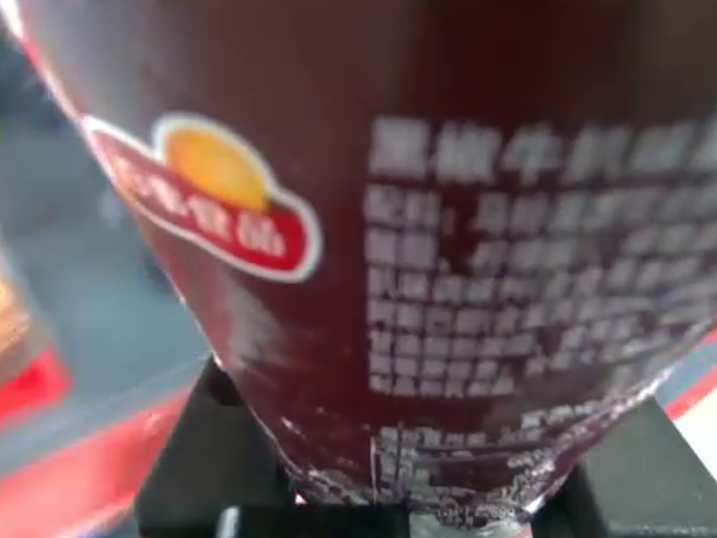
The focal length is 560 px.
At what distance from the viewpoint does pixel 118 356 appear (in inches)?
12.05

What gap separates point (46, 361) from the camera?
0.968 ft

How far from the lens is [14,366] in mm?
289

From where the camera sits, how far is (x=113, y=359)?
12.05 inches

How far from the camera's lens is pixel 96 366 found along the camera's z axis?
0.997 ft

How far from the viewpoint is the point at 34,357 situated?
0.29 meters

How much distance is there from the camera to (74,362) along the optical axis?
30.0 centimetres

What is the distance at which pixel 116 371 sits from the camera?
12.09 inches
